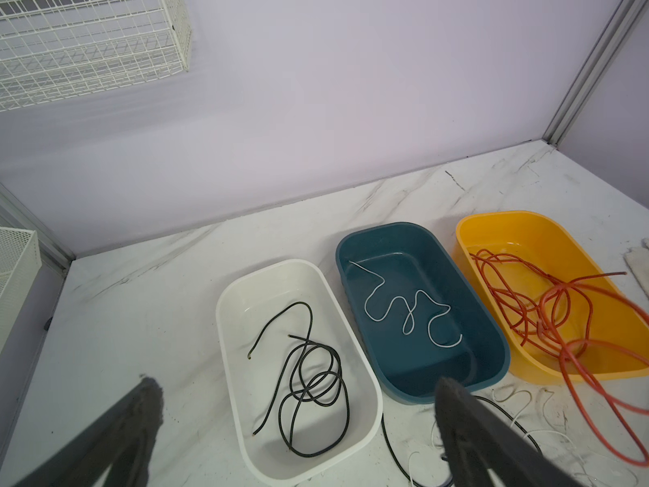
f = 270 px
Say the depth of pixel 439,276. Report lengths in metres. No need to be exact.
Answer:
about 0.45 m
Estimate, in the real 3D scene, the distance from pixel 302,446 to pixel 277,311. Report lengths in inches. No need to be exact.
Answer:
about 7 in
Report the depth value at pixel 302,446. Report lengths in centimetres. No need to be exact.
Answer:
about 33 cm
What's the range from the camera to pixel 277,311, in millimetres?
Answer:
about 441 mm
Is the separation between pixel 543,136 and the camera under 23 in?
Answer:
no
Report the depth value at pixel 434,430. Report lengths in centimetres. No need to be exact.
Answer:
about 35 cm
